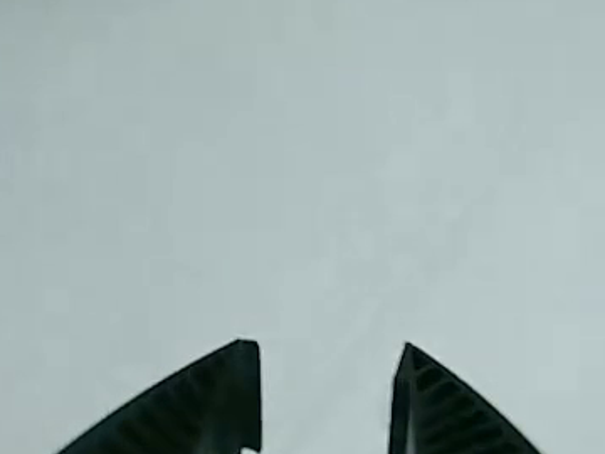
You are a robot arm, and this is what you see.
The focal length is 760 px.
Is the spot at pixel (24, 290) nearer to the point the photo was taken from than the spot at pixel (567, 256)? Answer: Yes
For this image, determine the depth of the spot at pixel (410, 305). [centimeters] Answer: Its depth is about 29.6 cm.
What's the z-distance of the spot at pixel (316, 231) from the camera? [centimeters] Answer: About 28.1 cm.
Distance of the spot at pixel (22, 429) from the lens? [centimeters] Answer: About 25.2 cm.
